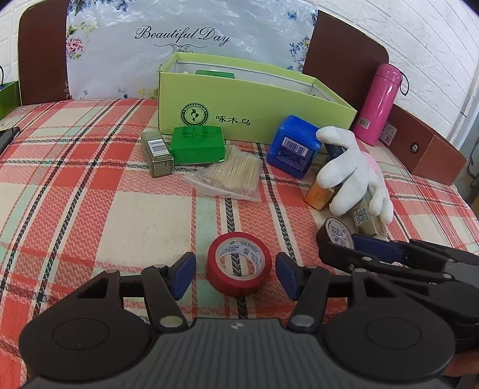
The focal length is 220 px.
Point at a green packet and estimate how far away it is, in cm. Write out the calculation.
Position in the image: (197, 145)
Edge pixels: (170, 145), (225, 143)
Span in the image = sqrt((225 - 170)**2 + (145 - 143)**2) = 55 px
Actual span ~ 6.0 cm
Depth = focal length * actual span / span in the image = 220 * 6.0 / 55 = 24.0 cm
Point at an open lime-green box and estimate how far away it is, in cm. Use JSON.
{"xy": [257, 99], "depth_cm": 25.6}
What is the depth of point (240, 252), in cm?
17.3
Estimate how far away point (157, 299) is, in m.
0.070
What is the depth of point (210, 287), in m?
0.152
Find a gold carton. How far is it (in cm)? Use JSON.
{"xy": [157, 152], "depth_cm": 21.4}
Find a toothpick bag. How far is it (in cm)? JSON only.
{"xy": [230, 173], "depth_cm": 23.0}
